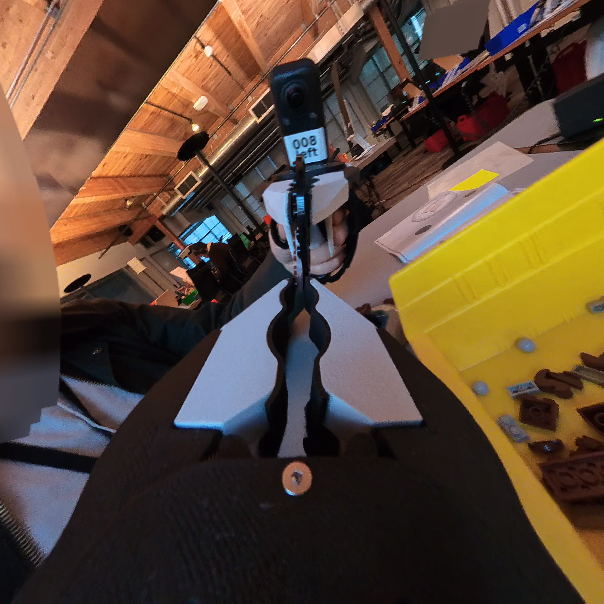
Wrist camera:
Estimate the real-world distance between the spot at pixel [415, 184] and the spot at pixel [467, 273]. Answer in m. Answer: 3.770
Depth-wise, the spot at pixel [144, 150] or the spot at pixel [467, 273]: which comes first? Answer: spot at pixel [467, 273]
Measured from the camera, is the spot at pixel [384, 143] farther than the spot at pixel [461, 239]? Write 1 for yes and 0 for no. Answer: 1
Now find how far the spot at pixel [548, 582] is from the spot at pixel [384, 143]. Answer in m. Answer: 1.898
